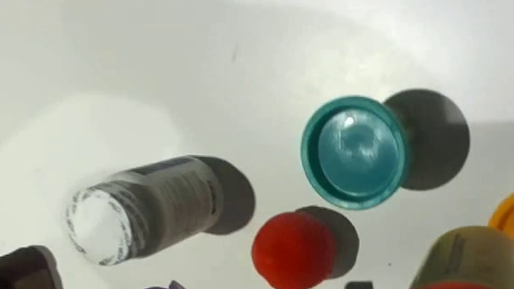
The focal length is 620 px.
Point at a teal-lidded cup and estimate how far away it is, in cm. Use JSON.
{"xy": [355, 140], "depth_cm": 28.1}
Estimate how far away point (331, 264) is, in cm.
34.3
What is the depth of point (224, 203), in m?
0.375
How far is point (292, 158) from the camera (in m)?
0.352
